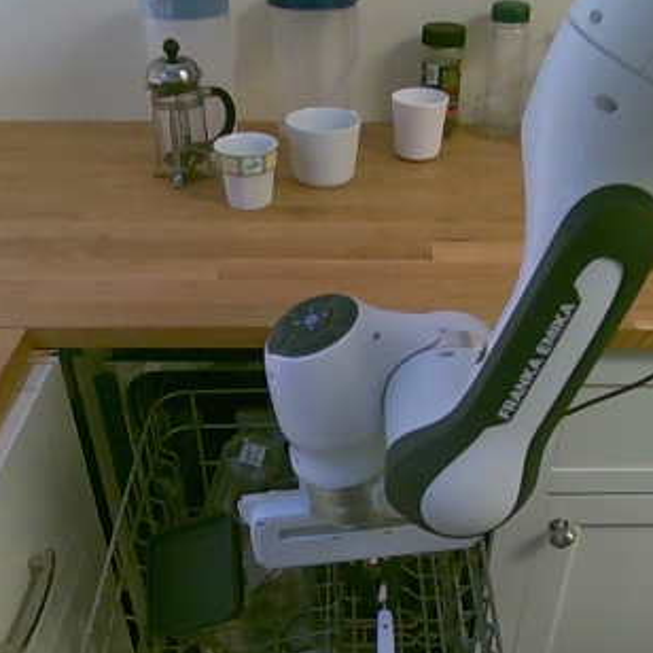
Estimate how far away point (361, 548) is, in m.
0.732
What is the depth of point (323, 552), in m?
0.738
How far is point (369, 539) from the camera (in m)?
0.724
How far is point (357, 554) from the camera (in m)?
0.738
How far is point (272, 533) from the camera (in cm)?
72.4
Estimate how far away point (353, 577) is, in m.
0.772
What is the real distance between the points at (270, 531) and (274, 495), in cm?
3.3
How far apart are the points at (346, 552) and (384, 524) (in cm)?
4.7
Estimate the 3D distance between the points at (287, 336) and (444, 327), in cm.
11.4
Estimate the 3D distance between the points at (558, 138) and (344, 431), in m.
0.246
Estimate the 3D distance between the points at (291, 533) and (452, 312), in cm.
23.9
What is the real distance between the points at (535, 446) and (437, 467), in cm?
6.2
